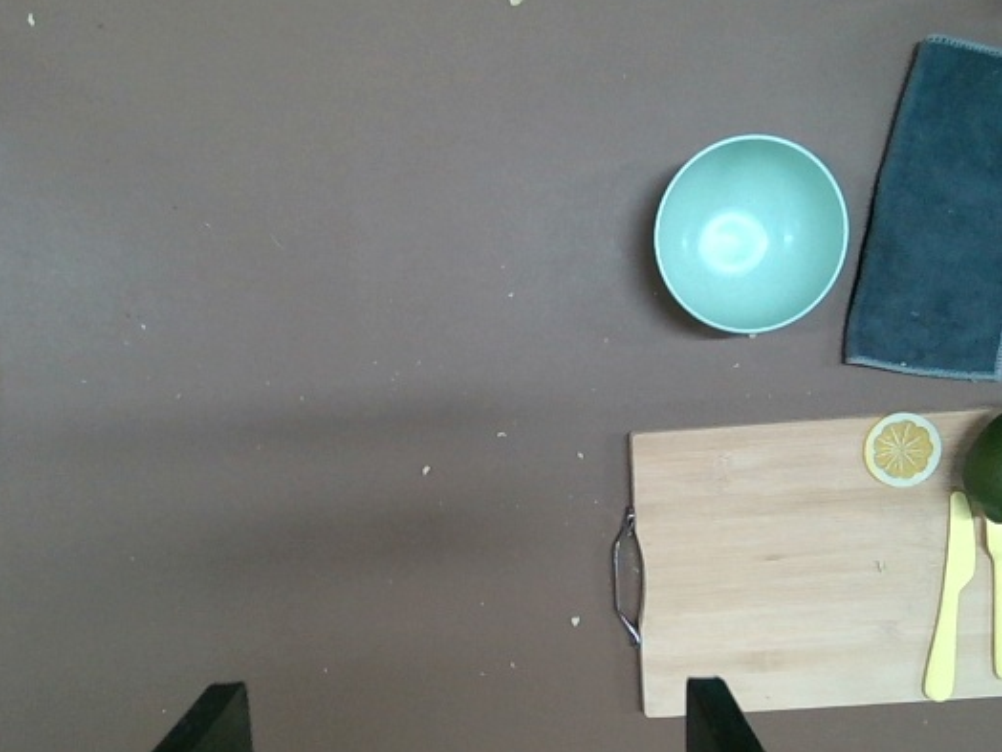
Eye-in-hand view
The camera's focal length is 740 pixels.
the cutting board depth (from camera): 583 millimeters
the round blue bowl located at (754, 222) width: 134 millimeters
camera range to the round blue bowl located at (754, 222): 545 millimeters
